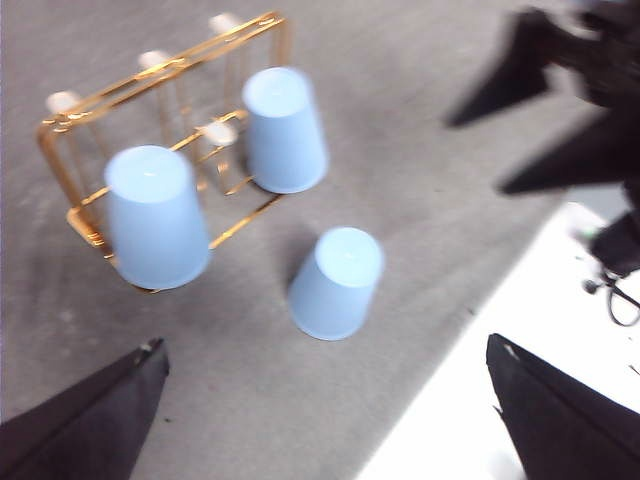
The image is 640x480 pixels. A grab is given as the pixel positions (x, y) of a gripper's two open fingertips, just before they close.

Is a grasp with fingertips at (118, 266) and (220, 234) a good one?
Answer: No

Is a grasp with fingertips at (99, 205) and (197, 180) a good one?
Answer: Yes

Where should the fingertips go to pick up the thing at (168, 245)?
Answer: [[96, 189], [204, 222]]

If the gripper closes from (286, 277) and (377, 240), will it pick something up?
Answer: Yes

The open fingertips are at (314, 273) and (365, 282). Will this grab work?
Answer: No

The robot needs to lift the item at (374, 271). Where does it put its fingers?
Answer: [[298, 256], [383, 297]]

